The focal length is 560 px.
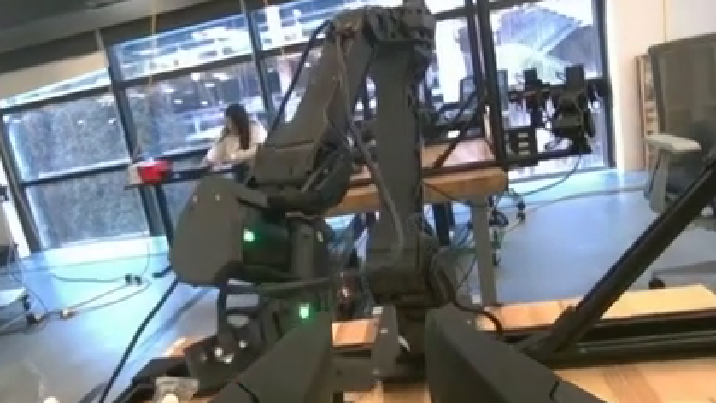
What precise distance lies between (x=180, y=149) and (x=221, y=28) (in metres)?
1.085

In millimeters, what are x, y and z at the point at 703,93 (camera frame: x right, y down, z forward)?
(1597, -500, 2647)

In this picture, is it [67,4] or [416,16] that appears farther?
[67,4]

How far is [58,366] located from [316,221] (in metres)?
3.181

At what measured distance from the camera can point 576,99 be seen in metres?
1.808

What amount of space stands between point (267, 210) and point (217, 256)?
54mm

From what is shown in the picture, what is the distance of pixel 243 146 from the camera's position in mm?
4314

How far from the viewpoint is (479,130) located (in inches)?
101.13

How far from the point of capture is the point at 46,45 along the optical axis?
4.783 meters

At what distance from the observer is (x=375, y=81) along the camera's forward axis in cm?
60.9

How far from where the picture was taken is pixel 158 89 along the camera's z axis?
473.8 centimetres

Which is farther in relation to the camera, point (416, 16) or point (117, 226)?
point (117, 226)

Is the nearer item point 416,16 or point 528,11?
point 416,16

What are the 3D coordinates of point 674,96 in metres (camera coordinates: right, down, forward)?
(1.489, -0.493, 2.692)

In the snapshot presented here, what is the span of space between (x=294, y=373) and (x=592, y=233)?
3858mm

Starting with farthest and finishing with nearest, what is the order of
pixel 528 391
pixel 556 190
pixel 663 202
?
pixel 556 190 → pixel 663 202 → pixel 528 391

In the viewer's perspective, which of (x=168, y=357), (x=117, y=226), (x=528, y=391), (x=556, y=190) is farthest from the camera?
(x=117, y=226)

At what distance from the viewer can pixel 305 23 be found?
449.1 cm

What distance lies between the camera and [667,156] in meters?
2.295

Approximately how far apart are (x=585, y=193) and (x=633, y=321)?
4.162 m

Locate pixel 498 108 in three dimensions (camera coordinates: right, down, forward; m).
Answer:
(0.601, -0.399, 2.438)

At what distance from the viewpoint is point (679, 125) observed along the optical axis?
2672 millimetres

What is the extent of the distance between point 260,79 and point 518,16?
6.789 ft
